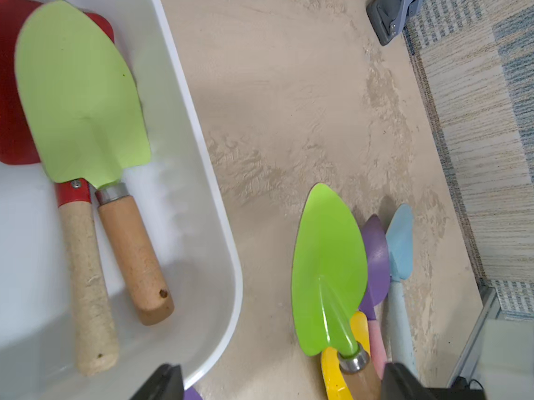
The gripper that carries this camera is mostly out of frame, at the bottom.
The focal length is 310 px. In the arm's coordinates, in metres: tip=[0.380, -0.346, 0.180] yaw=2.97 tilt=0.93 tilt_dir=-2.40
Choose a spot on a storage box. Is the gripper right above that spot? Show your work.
Storage box: at (178, 178)
Spot straight below the gripper: (147, 324)
Error right in the picture ~ 0.009 m
Error up in the picture ~ 0.092 m
Picture right, in the arm's axes = (cos(yaw), sin(yaw)) = (cos(2.97), sin(2.97)) = (-0.985, 0.171)
Picture up, in the arm's axes = (-sin(yaw), cos(yaw)) = (-0.171, -0.985)
Move = error right * picture right + error up * picture up = 0.009 * (-0.985, 0.171) + 0.092 * (-0.171, -0.985) = (-0.025, -0.089) m
Target = tip + move = (0.380, -0.346) + (-0.025, -0.089) = (0.355, -0.435) m
Distance to move = sqrt((-0.025)**2 + (-0.089)**2) = 0.092 m
Lined up (within 0.02 m)? 0.092 >= 0.02, so no
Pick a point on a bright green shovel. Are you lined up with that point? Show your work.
Bright green shovel: at (329, 269)
Spot straight below the gripper: (147, 324)
Error right in the picture ~ 0.086 m
Error up in the picture ~ 0.033 m
Picture right, in the arm's axes = (cos(yaw), sin(yaw)) = (cos(2.97), sin(2.97)) = (-0.985, 0.171)
Picture up, in the arm's axes = (-sin(yaw), cos(yaw)) = (-0.171, -0.985)
Move = error right * picture right + error up * picture up = 0.086 * (-0.985, 0.171) + 0.033 * (-0.171, -0.985) = (-0.090, -0.018) m
Target = tip + move = (0.380, -0.346) + (-0.090, -0.018) = (0.290, -0.364) m
Distance to move = sqrt((-0.090)**2 + (-0.018)**2) = 0.092 m
Lined up (within 0.02 m)? 0.092 >= 0.02, so no
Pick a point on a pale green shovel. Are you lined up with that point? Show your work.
Pale green shovel: at (79, 91)
Spot straight below the gripper: (147, 324)
Error right in the picture ~ -0.054 m
Error up in the picture ~ 0.130 m
Picture right, in the arm's axes = (cos(yaw), sin(yaw)) = (cos(2.97), sin(2.97)) = (-0.985, 0.171)
Picture up, in the arm's axes = (-sin(yaw), cos(yaw)) = (-0.171, -0.985)
Move = error right * picture right + error up * picture up = -0.054 * (-0.985, 0.171) + 0.130 * (-0.171, -0.985) = (0.031, -0.137) m
Target = tip + move = (0.380, -0.346) + (0.031, -0.137) = (0.411, -0.483) m
Distance to move = sqrt(0.031**2 + (-0.137)**2) = 0.140 m
Lined up (within 0.02 m)? 0.140 >= 0.02, so no
